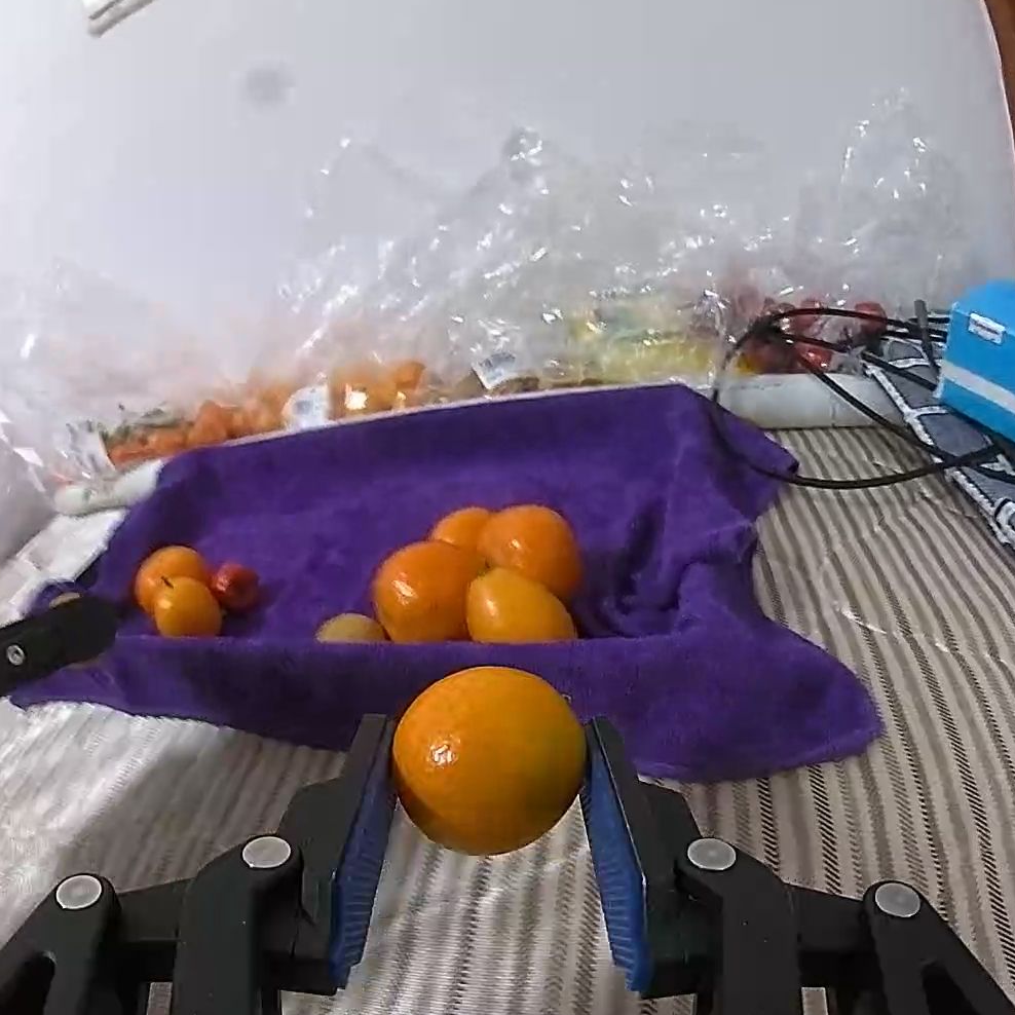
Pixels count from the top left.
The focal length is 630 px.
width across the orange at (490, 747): 3.4 cm
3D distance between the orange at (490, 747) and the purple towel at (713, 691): 8.6 cm
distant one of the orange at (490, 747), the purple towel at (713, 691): the purple towel
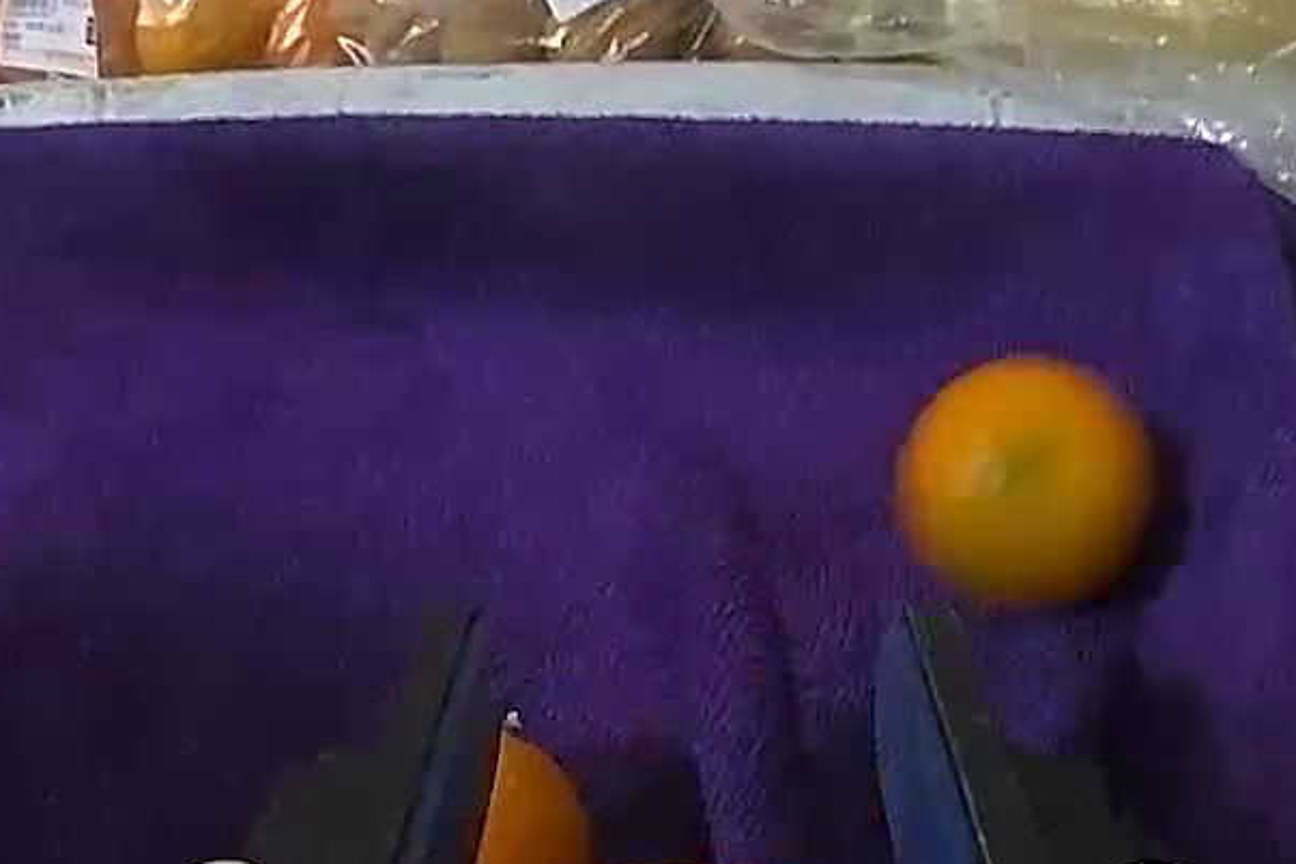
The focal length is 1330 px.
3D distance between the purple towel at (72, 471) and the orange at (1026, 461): 16.3 cm
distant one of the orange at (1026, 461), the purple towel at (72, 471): the purple towel
